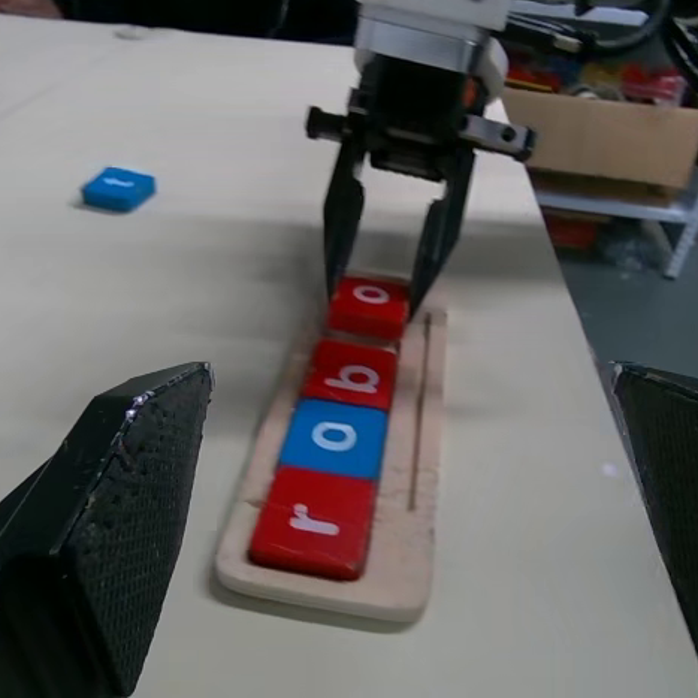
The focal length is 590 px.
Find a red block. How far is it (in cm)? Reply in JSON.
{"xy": [316, 519], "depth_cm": 16.9}
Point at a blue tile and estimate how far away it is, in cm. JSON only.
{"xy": [335, 437], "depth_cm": 19.4}
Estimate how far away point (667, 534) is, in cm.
8.4
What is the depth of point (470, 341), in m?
0.259
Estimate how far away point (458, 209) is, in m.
0.241
